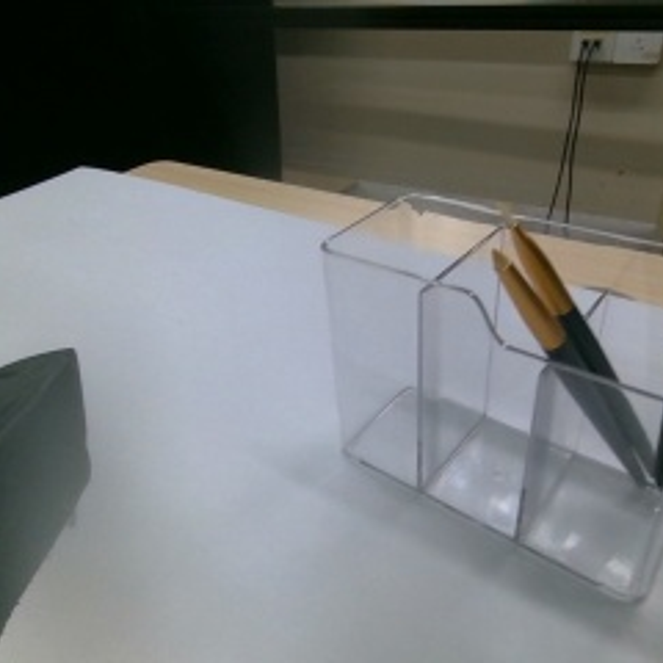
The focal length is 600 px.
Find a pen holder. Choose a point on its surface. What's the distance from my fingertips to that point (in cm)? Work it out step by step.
Where the fingertips would meet: pixel (364, 365), depth ≈ 11.2 cm
Pen holder: pixel (471, 421), depth ≈ 20.3 cm
Forward = object depth − fingertip depth = 20.3 − 11.2 = 9.1 cm
Right of the fingertips ≈ 4.3 cm
Down from the fingertips ≈ 2.4 cm
Distance = √(forward² + right² + down²) = √(9.1² + 4.3² + 2.4²) = 10.3 cm
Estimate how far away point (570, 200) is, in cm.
148.0
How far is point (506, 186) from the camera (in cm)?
155.9
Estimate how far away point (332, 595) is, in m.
0.209
